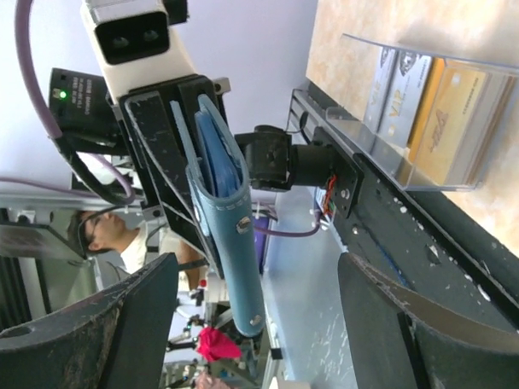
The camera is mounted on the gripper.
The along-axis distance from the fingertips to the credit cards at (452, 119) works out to 0.15 metres.
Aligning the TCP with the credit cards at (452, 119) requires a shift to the right.
